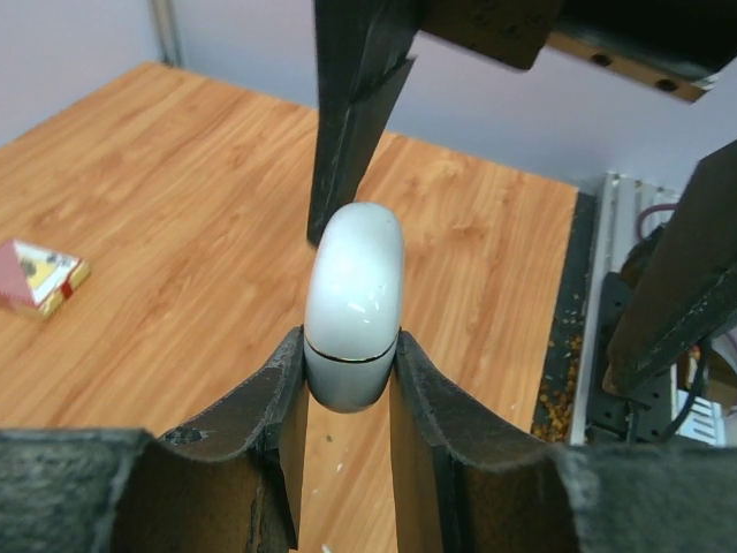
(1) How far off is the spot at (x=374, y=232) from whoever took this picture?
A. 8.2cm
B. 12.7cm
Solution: B.
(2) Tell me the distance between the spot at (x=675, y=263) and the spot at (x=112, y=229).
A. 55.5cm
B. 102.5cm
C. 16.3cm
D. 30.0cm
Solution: A.
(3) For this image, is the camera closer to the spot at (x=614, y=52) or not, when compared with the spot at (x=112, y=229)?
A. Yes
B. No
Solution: A.
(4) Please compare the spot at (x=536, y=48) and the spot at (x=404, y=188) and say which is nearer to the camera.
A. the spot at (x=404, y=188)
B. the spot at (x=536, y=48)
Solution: B.
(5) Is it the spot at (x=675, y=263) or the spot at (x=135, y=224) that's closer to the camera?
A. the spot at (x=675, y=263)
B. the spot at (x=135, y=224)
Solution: A.
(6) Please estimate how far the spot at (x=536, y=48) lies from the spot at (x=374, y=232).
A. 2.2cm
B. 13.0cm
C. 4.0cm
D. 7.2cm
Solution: D.
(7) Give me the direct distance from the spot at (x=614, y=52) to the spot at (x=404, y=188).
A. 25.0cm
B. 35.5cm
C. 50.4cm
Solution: C.
